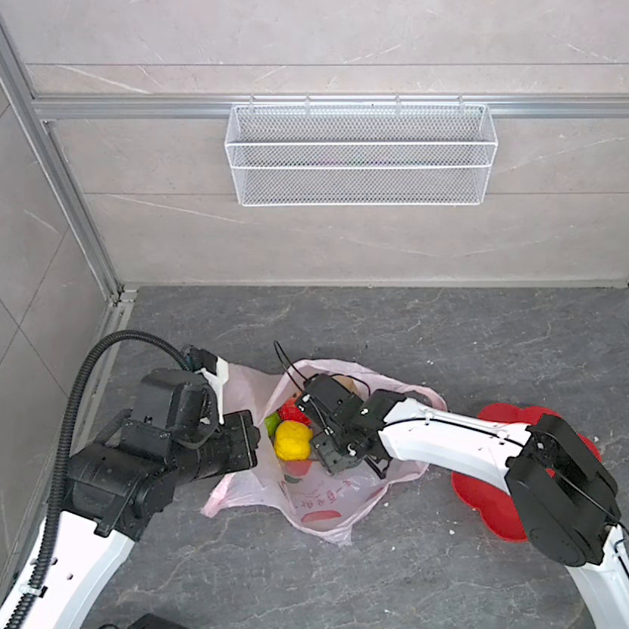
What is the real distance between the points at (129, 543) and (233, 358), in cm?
64.8
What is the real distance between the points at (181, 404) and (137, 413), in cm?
4.0
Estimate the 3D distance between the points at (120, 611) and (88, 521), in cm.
45.9
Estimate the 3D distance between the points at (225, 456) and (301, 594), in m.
0.331
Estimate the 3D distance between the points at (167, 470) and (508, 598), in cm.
57.9
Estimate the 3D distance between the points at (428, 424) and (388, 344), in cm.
50.8
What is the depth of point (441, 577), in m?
0.842
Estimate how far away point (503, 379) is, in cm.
107.6
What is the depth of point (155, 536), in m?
0.882
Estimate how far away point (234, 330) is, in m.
1.158
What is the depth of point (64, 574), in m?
0.431
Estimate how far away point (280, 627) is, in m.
0.799
